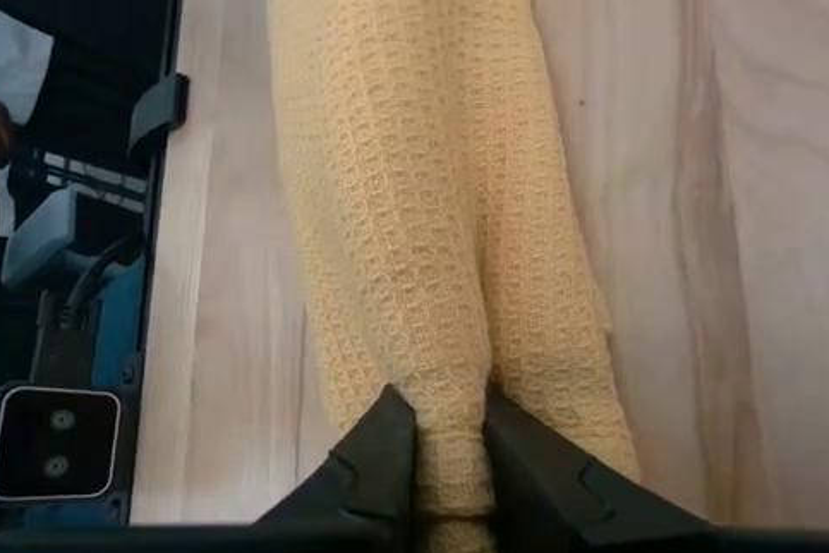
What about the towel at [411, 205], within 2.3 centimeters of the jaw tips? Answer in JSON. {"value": false}
